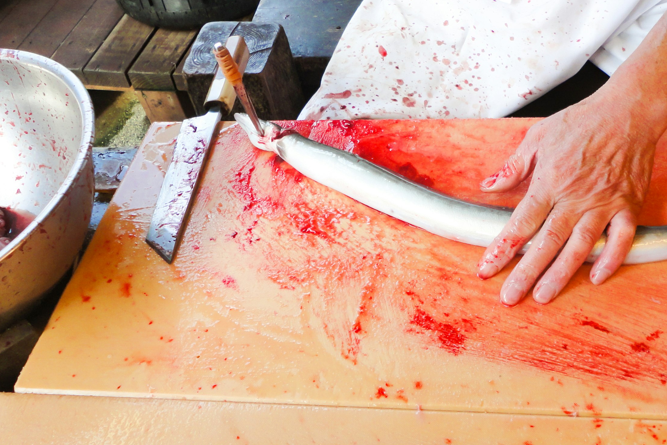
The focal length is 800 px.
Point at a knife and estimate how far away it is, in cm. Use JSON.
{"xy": [189, 163], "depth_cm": 86.8}
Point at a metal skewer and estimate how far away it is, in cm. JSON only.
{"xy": [238, 85], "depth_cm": 80.3}
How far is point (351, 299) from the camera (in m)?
0.741
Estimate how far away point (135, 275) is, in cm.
77.6
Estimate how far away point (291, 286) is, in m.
0.754
